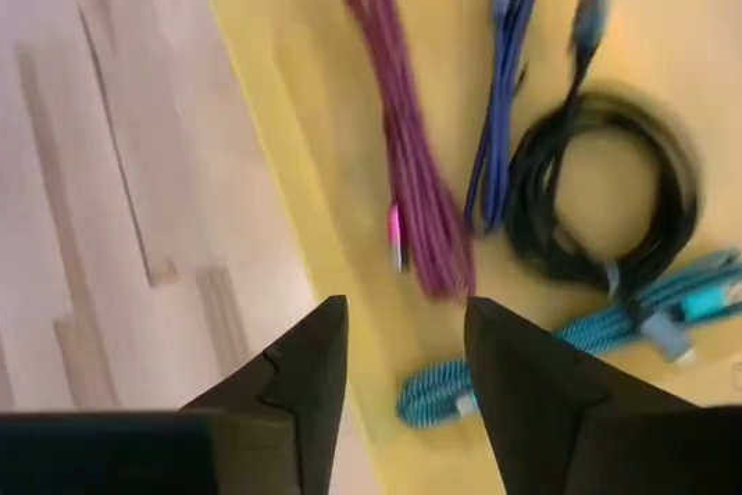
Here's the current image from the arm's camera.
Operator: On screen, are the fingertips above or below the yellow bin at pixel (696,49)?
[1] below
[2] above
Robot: 1
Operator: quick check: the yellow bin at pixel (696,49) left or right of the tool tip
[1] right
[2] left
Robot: 1
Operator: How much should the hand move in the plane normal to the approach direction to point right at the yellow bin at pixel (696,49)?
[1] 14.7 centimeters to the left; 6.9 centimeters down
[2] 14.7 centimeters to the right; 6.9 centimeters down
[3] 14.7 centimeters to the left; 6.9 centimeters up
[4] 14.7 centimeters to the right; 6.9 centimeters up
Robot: 4
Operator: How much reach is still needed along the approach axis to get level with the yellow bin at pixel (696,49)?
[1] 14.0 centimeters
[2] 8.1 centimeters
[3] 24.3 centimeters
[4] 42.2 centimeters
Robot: 1
